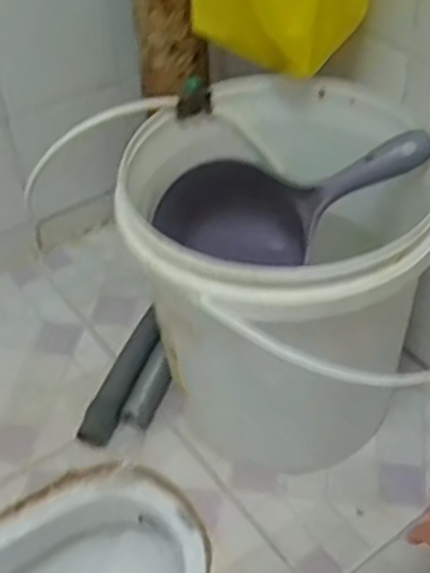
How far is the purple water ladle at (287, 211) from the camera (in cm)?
73.3
